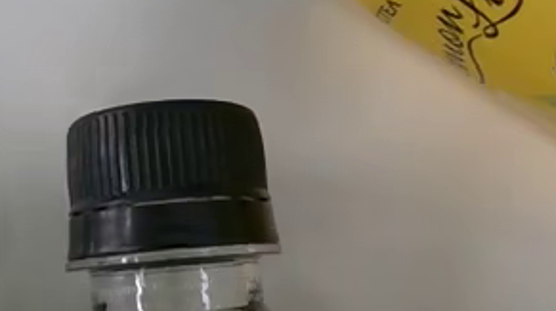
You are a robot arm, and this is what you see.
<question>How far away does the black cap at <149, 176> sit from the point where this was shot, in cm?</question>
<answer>10.1 cm</answer>
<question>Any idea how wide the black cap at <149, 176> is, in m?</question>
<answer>0.028 m</answer>
